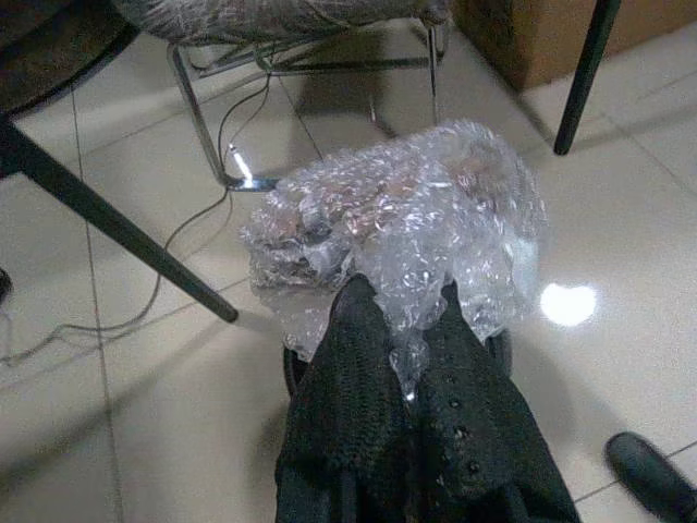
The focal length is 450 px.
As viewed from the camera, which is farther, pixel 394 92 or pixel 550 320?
pixel 394 92

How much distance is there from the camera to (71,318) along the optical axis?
2.809 feet

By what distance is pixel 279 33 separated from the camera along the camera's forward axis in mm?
570

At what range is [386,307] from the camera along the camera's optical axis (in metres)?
0.077

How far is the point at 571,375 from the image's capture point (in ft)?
2.167

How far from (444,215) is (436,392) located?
0.050m

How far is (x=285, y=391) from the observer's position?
0.730m

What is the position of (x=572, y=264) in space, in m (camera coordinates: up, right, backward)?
(-0.006, 0.365, -0.735)

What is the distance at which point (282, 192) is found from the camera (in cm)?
13.8

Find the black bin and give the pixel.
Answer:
(292, 369)

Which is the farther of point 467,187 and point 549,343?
point 549,343

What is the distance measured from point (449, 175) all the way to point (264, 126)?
36.73 inches

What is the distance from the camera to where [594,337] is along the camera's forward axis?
2.230ft

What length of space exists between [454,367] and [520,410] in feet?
0.035

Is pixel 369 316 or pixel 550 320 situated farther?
pixel 550 320

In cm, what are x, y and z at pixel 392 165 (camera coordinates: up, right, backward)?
(2.6, 1.1, -12.2)

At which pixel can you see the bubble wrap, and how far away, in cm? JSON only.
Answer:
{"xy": [402, 223], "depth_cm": 9.9}

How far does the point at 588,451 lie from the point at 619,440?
4.3 cm

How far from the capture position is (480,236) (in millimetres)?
106
